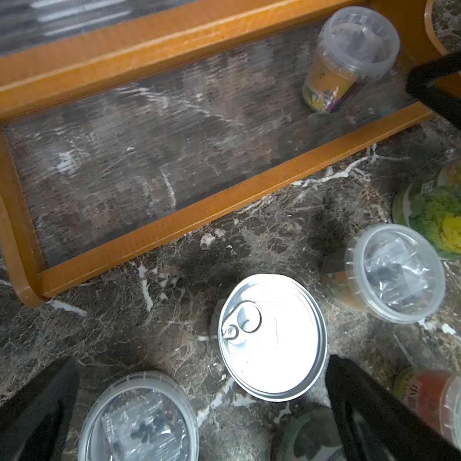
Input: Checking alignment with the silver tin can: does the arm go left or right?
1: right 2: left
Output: 1
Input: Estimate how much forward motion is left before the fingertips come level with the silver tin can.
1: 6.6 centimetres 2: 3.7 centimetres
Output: 1
